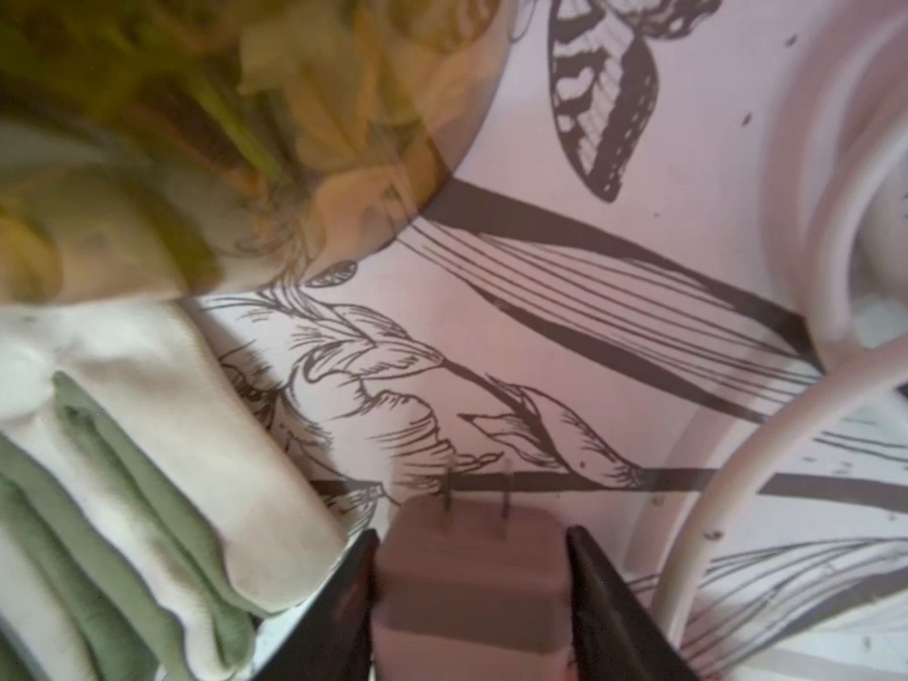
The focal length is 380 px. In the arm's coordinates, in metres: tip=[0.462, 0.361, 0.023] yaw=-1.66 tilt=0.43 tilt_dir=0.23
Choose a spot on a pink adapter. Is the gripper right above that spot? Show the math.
Pink adapter: pixel (469, 580)
Where the gripper would land: (475, 552)
Gap right in the image ≈ 0.002 m
Gap up in the image ≈ 0.005 m (as if seen from straight overhead; perspective puts the point's pixel below the landing spot)
Image right, in the arm's axes = (cos(yaw), sin(yaw)) = (cos(-1.66), sin(-1.66)) = (-0.089, -0.996)
Image up, in the arm's axes = (-sin(yaw), cos(yaw)) = (0.996, -0.089)
Move = gap right × image right + gap up × image up = 0.002 × (-0.089, -0.996) + 0.005 × (0.996, -0.089) = (0.005, -0.002) m
Goal = tip + move = (0.462, 0.361) + (0.005, -0.002) = (0.467, 0.359) m
Length of the move = √(0.005² + (-0.002)²) = 0.005 m
Lined up (within 0.02 m)? 0.005 < 0.02, so yes
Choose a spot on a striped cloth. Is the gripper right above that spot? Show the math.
Striped cloth: pixel (113, 449)
Where the gripper would land: (475, 552)
Gap right in the image ≈ -0.093 m
Gap up in the image ≈ 0.022 m
Image right, in the arm's axes = (cos(yaw), sin(yaw)) = (cos(-1.66), sin(-1.66)) = (-0.089, -0.996)
Image up, in the arm's axes = (-sin(yaw), cos(yaw)) = (0.996, -0.089)
Move = gap right × image right + gap up × image up = -0.093 × (-0.089, -0.996) + 0.022 × (0.996, -0.089) = (0.030, 0.091) m
Goal = tip + move = (0.462, 0.361) + (0.030, 0.091) = (0.492, 0.452) m
Length of the move = √(0.030² + 0.091²) = 0.096 m
Lined up (within 0.02 m)? 0.096 ≥ 0.02, so no
